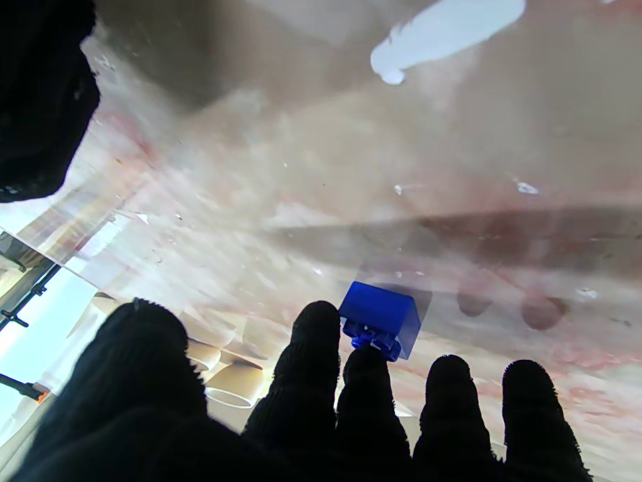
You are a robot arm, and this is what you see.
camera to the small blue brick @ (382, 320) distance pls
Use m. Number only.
0.176
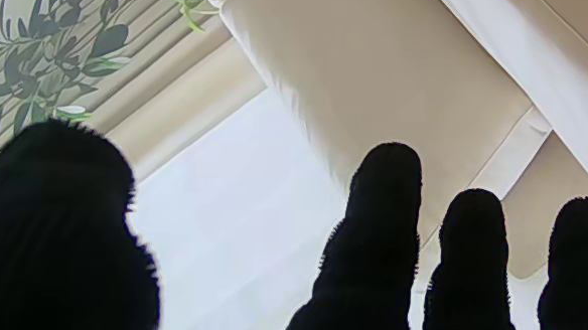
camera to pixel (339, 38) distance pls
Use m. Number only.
0.619
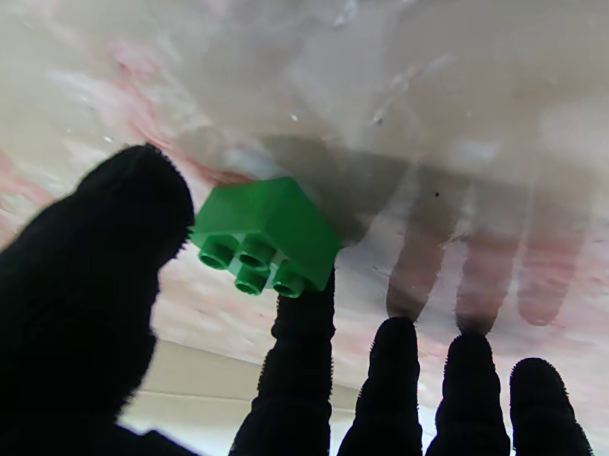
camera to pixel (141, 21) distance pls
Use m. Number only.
0.095
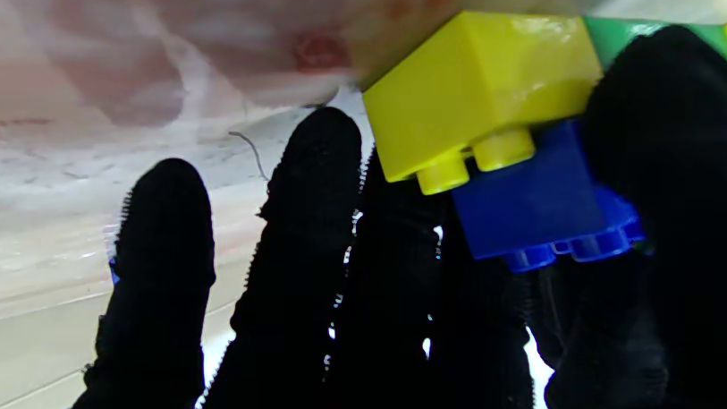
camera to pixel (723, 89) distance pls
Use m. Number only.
0.069
